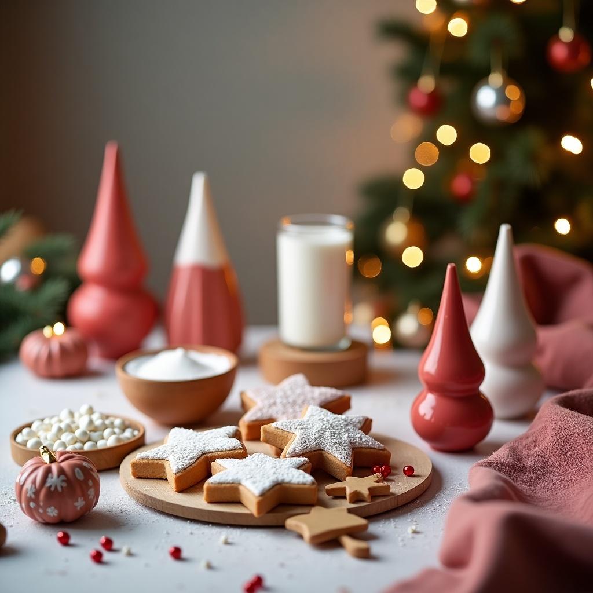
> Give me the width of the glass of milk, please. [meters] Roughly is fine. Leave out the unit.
0.06
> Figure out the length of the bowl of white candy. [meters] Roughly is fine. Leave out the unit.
0.10
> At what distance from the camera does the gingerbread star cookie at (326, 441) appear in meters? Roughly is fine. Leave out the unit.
0.83
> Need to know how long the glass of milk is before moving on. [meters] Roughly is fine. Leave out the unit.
0.12
